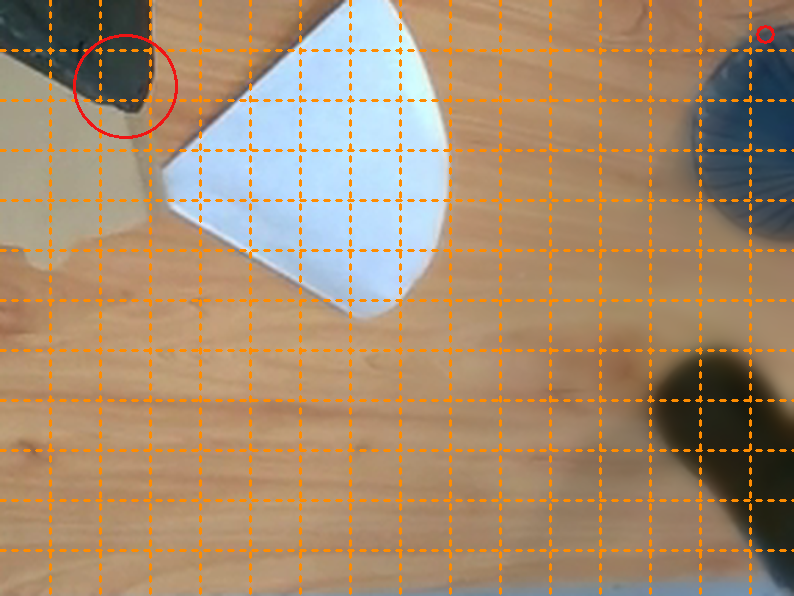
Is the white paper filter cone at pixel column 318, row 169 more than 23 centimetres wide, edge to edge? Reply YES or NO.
NO.

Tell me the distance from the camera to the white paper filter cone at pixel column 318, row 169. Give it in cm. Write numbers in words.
Forty-six centimetres.

